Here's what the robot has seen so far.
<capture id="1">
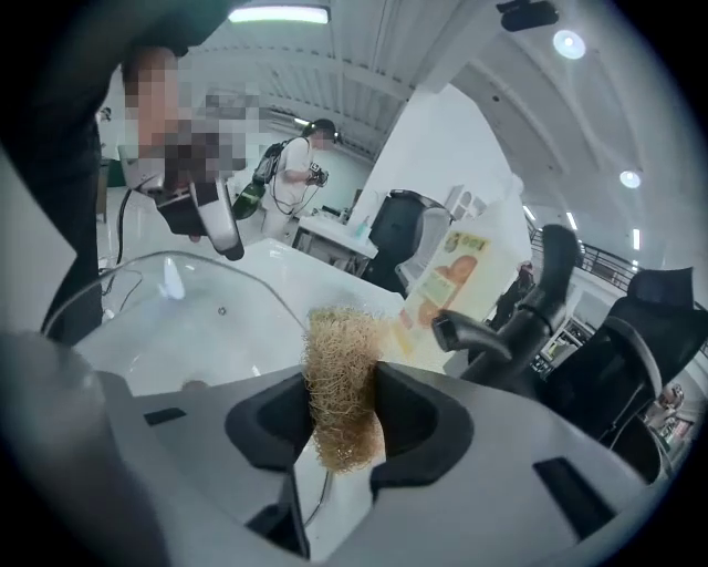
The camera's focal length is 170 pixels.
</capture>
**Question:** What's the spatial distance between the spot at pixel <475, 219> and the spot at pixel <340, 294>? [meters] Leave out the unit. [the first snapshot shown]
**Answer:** 0.289

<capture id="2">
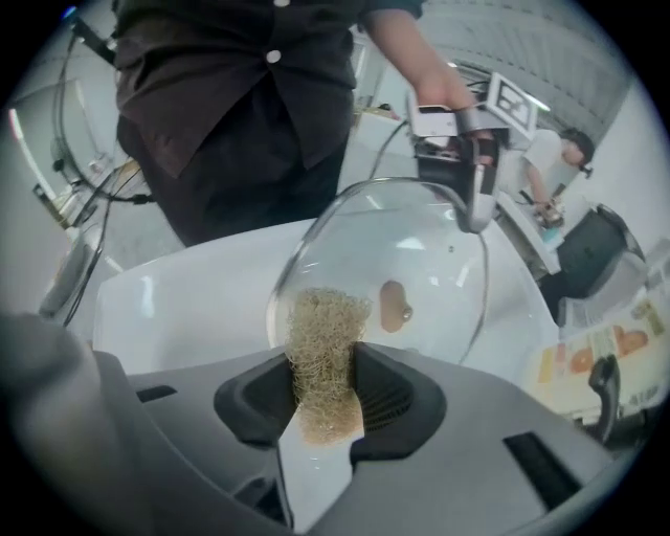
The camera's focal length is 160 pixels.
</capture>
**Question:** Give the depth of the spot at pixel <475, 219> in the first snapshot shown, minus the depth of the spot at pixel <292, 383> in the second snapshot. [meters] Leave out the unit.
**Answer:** 0.097

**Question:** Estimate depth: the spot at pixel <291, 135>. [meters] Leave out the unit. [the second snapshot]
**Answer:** 0.168

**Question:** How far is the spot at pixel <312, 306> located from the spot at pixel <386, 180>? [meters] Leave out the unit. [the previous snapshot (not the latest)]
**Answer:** 1.744

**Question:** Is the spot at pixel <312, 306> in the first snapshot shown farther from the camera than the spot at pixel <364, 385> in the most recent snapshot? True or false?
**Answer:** true

